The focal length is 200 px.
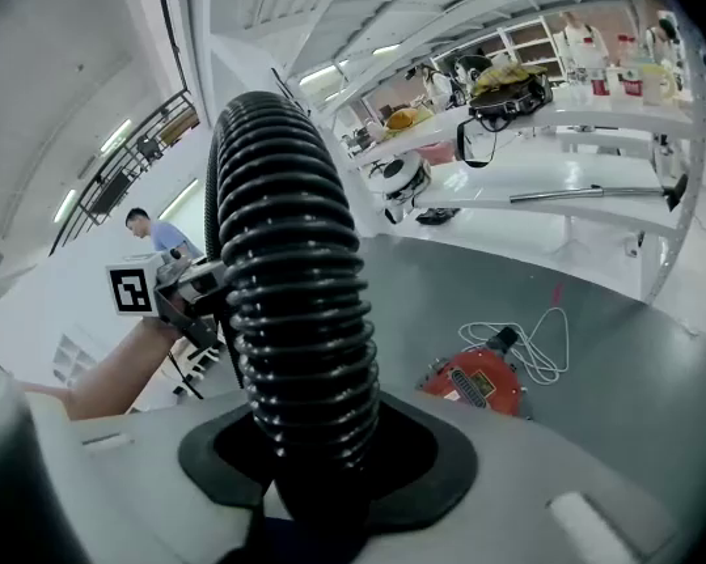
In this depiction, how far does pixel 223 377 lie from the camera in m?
1.786

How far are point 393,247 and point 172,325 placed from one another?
1.638 metres

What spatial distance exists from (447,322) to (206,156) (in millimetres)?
4668

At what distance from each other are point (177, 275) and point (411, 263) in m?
1.406

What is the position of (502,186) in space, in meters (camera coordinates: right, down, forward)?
(0.809, -0.505, 0.894)

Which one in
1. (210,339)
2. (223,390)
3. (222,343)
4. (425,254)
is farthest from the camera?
(222,343)

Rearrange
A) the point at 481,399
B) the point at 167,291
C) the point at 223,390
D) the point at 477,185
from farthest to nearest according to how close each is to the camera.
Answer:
the point at 223,390
the point at 477,185
the point at 481,399
the point at 167,291

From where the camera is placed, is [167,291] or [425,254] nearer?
[167,291]

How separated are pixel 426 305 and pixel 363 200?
1101 millimetres

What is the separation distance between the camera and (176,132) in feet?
7.446

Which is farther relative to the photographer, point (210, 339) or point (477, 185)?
point (477, 185)

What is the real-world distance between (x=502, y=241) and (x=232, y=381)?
8.662 ft

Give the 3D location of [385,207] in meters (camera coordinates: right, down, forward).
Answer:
(0.272, -0.602, 1.559)

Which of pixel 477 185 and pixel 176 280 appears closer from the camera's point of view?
pixel 176 280

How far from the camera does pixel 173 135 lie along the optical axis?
2.270 metres

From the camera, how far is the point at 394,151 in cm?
107.7

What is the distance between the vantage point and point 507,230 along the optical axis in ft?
4.123

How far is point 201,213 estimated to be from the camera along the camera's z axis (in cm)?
364.3

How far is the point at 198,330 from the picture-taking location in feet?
0.700

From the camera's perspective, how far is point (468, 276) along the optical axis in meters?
1.099

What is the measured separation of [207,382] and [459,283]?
279.9 centimetres

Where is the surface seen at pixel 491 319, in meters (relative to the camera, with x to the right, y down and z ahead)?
(0.674, 0.179, 0.868)

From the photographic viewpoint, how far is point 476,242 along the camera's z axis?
4.461ft
